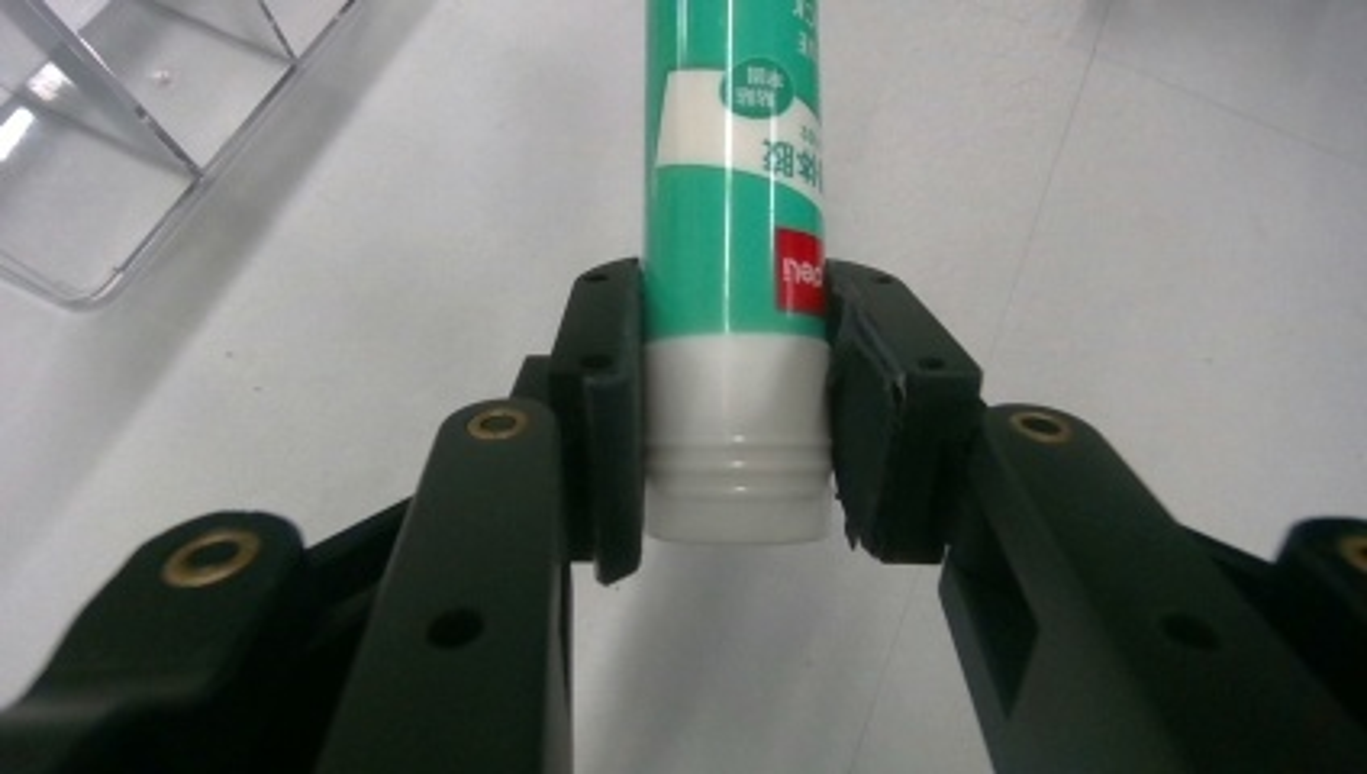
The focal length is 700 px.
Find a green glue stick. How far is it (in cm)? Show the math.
Position in the image: (736, 243)
Edges: (643, 273), (823, 271)
Size in the image = √((823 - 643)² + (273 - 271)²) = 180 px
True size ≈ 2.4 cm
Distance = focal length · true size / size in the image = 700 · 2.4 / 180 = 9.3 cm
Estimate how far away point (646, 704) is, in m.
0.147
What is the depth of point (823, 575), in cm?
15.8
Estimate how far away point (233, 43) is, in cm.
19.4
